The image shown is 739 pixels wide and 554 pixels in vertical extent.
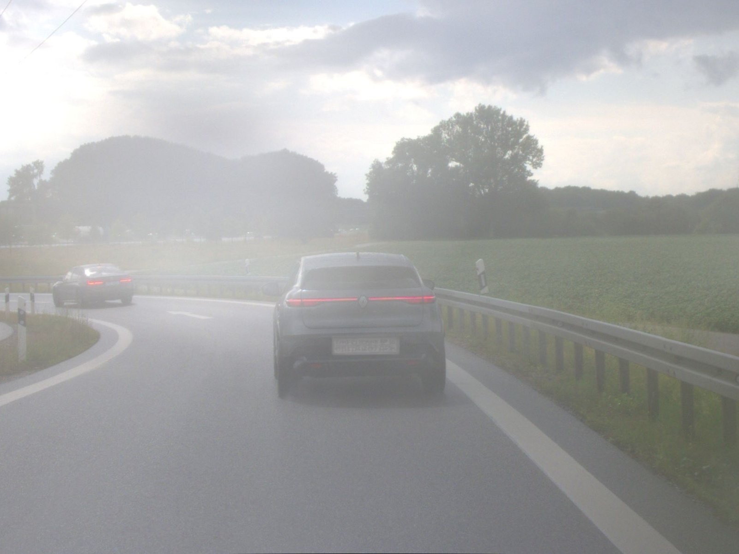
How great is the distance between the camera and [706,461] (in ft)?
36.2

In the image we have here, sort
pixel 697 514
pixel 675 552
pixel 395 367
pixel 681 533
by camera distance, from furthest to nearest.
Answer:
pixel 395 367 → pixel 697 514 → pixel 681 533 → pixel 675 552

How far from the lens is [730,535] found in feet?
27.8

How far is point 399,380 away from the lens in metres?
15.4

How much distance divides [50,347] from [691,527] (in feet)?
59.7

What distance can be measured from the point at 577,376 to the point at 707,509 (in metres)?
9.08

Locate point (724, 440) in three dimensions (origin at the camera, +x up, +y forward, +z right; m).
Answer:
(-1.31, 12.77, 2.86)

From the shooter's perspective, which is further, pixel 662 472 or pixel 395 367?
pixel 395 367

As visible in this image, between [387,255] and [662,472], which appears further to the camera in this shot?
[387,255]

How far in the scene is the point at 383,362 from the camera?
15.4 meters

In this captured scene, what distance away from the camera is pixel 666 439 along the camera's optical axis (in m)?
12.3

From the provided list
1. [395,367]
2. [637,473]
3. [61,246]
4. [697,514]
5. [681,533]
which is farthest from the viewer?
[61,246]

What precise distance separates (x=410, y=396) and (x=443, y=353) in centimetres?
52

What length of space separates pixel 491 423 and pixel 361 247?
2117 mm

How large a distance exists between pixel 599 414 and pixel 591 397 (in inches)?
63.3

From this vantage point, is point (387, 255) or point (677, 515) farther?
point (387, 255)

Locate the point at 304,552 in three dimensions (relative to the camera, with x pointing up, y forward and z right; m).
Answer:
(-1.37, 7.93, -0.33)

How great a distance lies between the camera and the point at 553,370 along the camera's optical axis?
63.9ft

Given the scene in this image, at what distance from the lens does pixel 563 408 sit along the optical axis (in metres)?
15.2

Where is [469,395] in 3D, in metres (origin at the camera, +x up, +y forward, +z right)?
(-1.15, 15.44, 0.97)

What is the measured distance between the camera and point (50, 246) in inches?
991

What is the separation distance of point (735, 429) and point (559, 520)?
450cm

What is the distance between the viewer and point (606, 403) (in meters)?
15.7
